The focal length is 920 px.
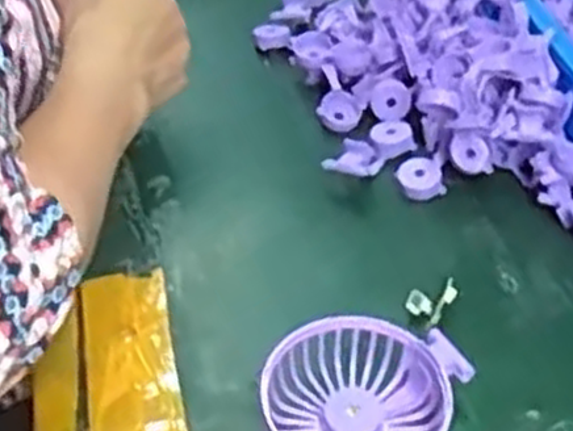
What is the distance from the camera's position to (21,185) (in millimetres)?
379

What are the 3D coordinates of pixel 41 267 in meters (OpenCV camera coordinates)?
(-0.099, 0.021, 0.384)

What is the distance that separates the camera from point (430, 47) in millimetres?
638

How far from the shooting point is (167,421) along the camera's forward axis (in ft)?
1.513

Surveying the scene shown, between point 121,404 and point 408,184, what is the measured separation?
0.231 meters

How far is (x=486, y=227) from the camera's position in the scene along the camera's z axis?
0.573 m

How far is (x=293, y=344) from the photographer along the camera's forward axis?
0.468m

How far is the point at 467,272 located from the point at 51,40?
275 mm

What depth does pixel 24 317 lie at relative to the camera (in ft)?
1.234

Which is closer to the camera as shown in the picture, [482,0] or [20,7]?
[20,7]

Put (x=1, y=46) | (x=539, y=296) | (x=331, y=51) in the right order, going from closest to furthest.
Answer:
(x=1, y=46), (x=539, y=296), (x=331, y=51)

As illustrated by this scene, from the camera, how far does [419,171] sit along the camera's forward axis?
595mm

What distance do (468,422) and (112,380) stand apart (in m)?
0.180

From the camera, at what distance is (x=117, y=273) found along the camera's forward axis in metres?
0.533

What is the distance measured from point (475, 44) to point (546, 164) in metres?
0.104

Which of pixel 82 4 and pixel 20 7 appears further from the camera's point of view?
pixel 82 4

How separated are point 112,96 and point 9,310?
174mm

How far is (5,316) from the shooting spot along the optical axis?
1.209 feet

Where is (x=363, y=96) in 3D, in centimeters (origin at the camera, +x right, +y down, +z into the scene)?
(5.4, -8.3, 64.0)

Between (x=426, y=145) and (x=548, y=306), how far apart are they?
0.145 m

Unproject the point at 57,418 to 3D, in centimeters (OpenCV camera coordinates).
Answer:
(-10.9, 9.6, 45.8)

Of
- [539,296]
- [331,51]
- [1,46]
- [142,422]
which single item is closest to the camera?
[1,46]
